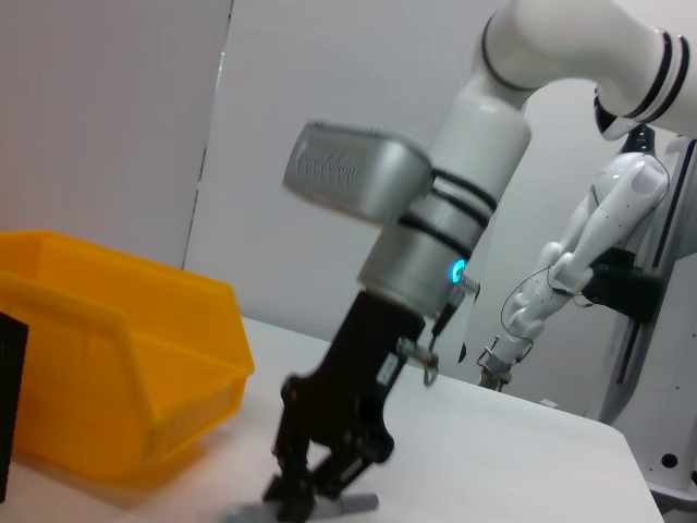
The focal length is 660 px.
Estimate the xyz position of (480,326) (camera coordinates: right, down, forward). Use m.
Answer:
(0.534, 0.239, 2.550)

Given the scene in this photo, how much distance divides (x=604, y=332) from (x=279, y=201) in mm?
1897

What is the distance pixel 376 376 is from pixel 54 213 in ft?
1.291

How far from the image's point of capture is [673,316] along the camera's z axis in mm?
1924

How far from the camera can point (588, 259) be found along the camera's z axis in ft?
6.230

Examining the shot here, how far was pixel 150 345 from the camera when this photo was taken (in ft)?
1.779

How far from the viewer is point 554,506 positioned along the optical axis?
55.3 centimetres

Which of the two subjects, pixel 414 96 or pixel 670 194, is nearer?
pixel 414 96

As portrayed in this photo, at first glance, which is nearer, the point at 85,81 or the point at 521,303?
the point at 85,81

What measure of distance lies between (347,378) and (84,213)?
1.328ft

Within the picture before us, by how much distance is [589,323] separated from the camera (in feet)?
8.067

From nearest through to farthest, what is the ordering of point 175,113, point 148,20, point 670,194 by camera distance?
point 148,20, point 175,113, point 670,194

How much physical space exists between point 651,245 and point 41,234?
5.980 ft

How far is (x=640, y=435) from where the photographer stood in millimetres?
2000

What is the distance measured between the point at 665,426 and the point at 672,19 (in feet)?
4.466

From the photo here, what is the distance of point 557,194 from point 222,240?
70.65 inches

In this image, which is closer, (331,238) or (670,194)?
(331,238)

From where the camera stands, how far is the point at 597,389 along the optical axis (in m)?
2.143

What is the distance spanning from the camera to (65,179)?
0.640 meters

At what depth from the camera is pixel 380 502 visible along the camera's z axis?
0.491m

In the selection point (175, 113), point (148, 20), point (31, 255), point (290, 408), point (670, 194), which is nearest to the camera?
point (290, 408)

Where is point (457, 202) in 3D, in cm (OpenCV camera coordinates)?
(7.2, -3.9, 41.2)

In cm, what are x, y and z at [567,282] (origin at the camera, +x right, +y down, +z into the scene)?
(65.1, 5.3, 191.9)
